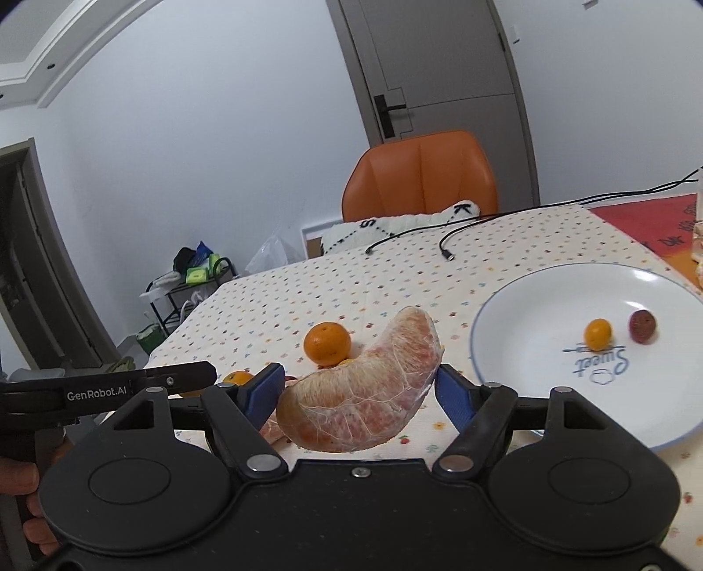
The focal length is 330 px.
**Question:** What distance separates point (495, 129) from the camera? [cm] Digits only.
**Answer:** 150.9

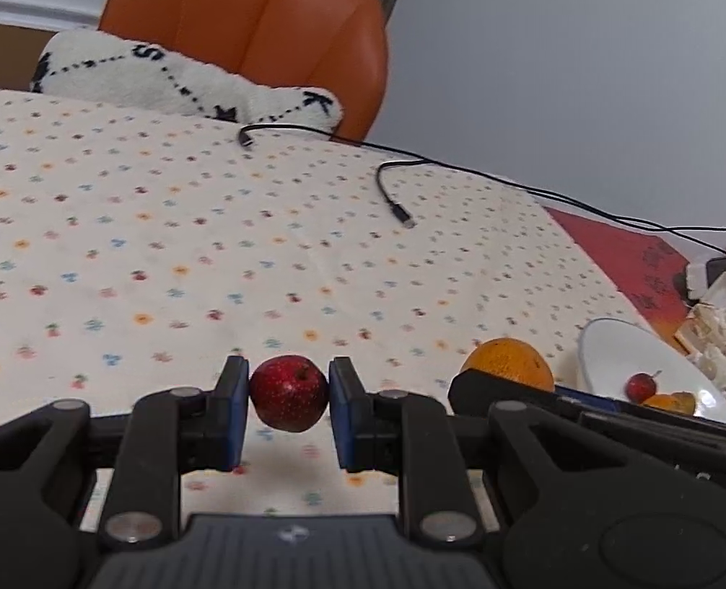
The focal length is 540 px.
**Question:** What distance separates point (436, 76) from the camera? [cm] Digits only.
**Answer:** 151.9

